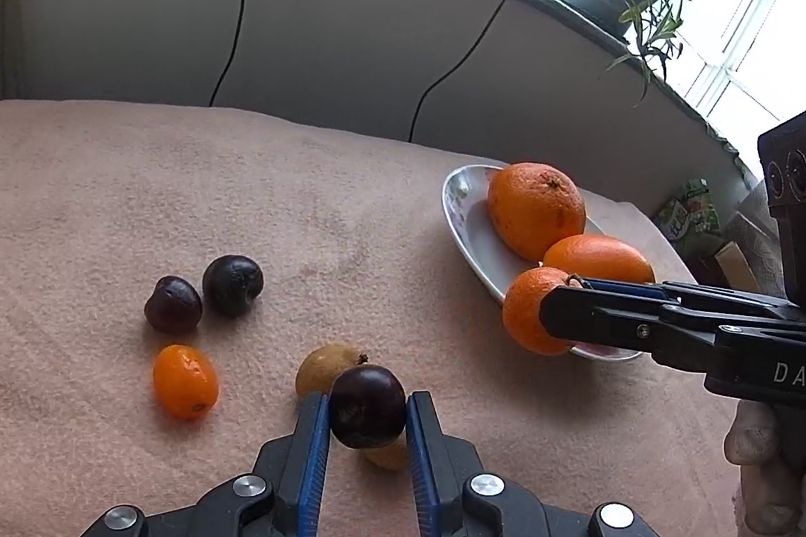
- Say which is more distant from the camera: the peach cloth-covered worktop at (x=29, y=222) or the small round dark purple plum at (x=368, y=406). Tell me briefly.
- The peach cloth-covered worktop, I'd say.
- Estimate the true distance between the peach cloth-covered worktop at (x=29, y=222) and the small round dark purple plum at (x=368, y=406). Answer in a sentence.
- It comes to 19.5 cm.
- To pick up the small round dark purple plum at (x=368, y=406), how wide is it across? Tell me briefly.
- 2.2 cm or so.
